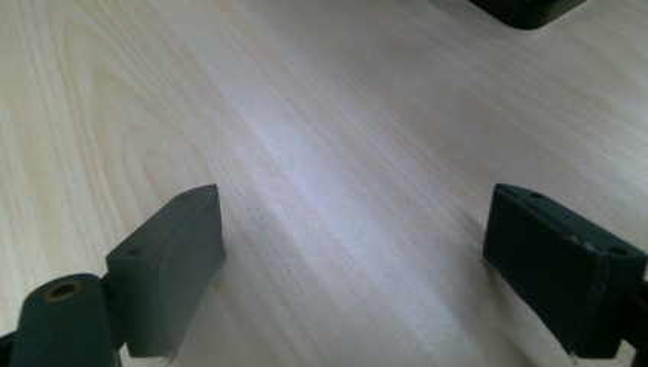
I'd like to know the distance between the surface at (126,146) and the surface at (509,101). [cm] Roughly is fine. 15cm
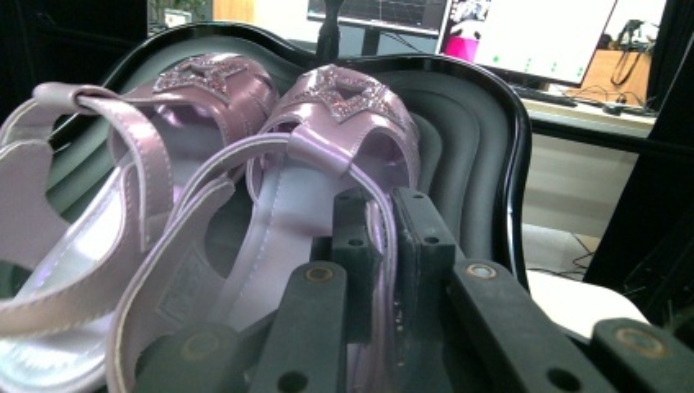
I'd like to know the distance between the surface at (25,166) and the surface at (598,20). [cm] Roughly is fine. 182cm
